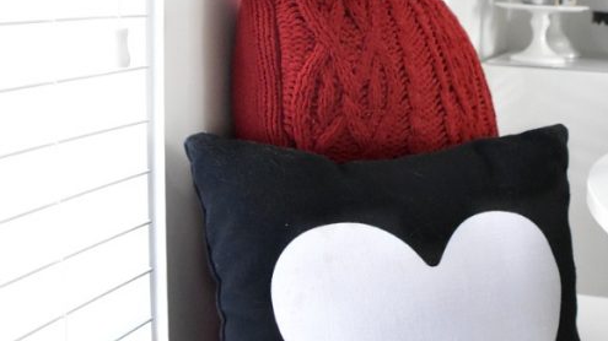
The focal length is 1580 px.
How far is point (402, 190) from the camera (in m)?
1.99
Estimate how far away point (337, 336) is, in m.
1.90
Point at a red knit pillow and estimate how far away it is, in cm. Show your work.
Position in the image: (351, 59)
Edge pixels: (241, 11), (496, 128)
Span in pixels = √((496 − 241)² + (128 − 11)²) = 281 px
True span ≈ 37.5 cm
Distance from the camera = focal length × true span / span in pixels = 1580 × 37.5 / 281 = 210.9 cm
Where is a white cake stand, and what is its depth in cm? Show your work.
Position in the image: (539, 34)
Edge pixels: (520, 0), (561, 64)
Span in pixels = √((561 − 520)² + (64 − 0)²) = 76 px
True span ≈ 15.4 cm
Distance from the camera = focal length × true span / span in pixels = 1580 × 15.4 / 76 = 320.2 cm
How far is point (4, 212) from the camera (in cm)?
180.8
